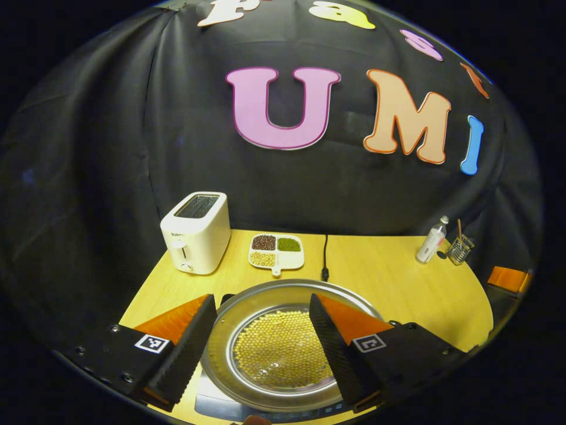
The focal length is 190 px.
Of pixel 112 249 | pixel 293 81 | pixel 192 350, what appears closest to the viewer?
pixel 192 350

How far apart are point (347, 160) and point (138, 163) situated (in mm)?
647

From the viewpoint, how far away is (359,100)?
38.7 centimetres

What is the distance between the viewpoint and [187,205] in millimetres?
420

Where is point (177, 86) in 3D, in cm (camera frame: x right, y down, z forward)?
(-30.2, -43.9, 37.4)

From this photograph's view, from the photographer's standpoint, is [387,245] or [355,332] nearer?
[355,332]

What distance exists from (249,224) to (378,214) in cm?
44.2

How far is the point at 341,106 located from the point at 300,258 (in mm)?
477

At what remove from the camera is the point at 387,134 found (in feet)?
1.395

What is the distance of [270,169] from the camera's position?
519 mm

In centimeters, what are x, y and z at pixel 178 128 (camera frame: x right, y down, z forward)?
(-30.6, -29.0, 45.0)

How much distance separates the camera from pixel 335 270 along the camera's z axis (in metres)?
0.475

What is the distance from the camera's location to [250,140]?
0.473 meters

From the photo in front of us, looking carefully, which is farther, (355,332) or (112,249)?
(112,249)

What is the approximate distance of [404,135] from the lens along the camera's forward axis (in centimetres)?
41.5

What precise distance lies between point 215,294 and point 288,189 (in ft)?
1.242

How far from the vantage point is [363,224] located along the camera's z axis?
60.4 cm

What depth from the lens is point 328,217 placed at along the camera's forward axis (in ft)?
1.958

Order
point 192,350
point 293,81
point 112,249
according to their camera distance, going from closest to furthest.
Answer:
point 192,350 < point 293,81 < point 112,249

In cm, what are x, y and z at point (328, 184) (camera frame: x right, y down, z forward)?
(13.3, -9.3, 53.4)

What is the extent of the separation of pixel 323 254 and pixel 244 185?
0.328 meters

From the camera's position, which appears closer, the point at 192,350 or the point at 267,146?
the point at 192,350

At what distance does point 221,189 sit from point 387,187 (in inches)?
20.61
